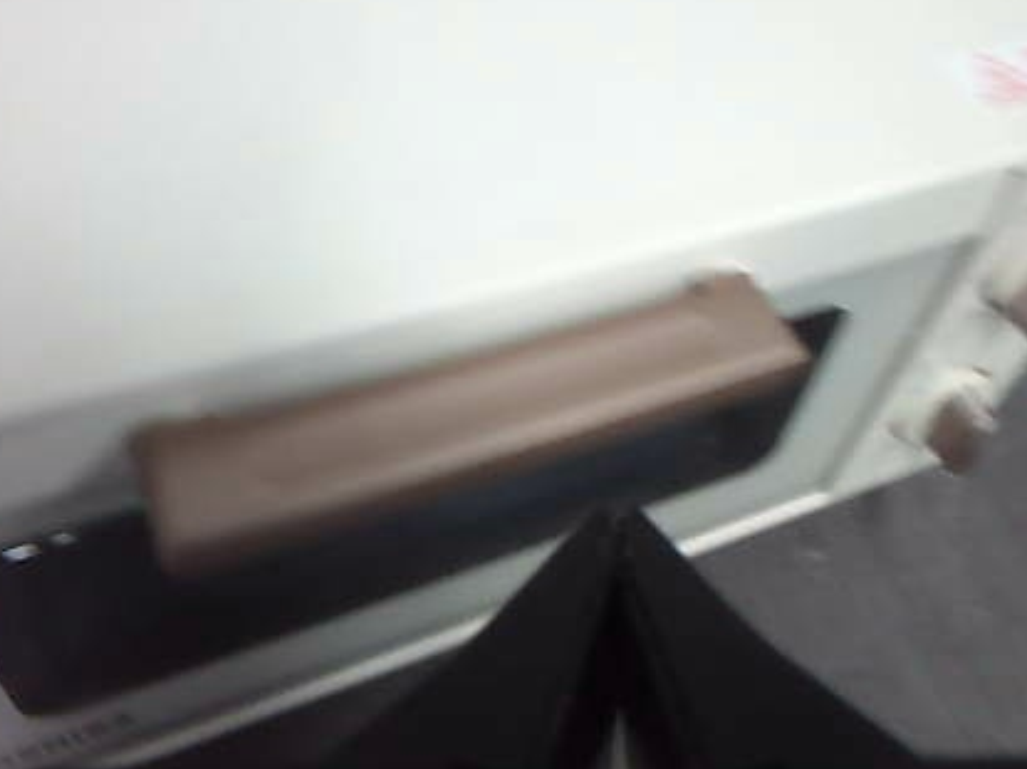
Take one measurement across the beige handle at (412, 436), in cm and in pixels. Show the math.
Actual span ~ 13.4 cm
Edges: (148, 506), (794, 337)
Span in pixels = sqrt((794 - 148)**2 + (506 - 337)**2) = 668 px
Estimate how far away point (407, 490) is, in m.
0.213
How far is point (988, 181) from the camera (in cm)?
28.3
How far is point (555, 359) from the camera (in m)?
0.234
